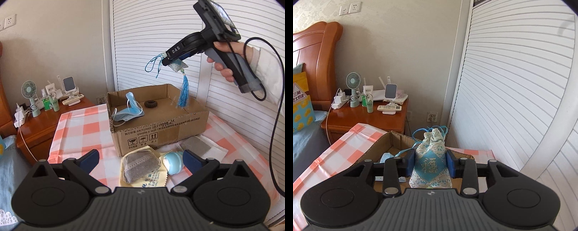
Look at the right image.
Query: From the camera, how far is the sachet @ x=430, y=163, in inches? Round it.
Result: 5
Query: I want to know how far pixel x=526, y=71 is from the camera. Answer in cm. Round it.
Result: 29
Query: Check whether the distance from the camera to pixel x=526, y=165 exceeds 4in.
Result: Yes.
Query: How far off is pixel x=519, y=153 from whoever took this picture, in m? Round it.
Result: 0.31
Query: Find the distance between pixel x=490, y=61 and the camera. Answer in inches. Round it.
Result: 19
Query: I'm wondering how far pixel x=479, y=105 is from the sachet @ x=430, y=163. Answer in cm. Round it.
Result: 52
